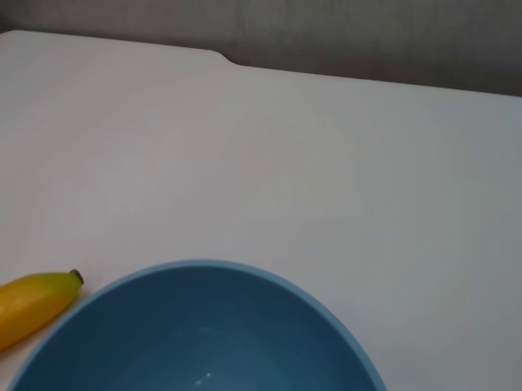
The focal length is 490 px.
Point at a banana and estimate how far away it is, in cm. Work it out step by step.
Position in the image: (33, 299)
Edges: (19, 278), (46, 323)
Size in the image = sqrt((46 - 19)**2 + (323 - 278)**2) = 52 px
Actual size ~ 3.7 cm
Distance = focal length * actual size / size in the image = 490 * 3.7 / 52 = 34.9 cm
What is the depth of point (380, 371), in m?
0.30
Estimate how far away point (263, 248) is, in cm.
38.3
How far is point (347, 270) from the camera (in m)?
0.36
